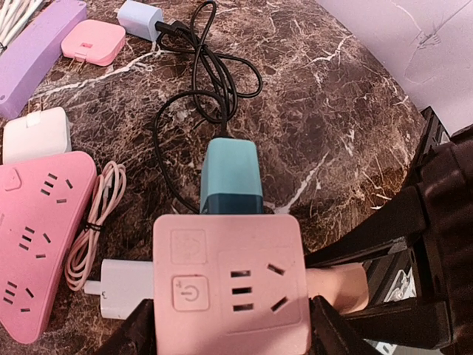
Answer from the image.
Estimate the distance from the fingertips to the teal plug at (x=230, y=184). [inches] approx 2.3 inches
Which side would I find the white plug at (x=127, y=281) on relative to my fingers, left or right? I'm going with left.
Does aligning the hand with the pink adapter at (x=45, y=191) involve moving right? Reply YES or NO. NO.
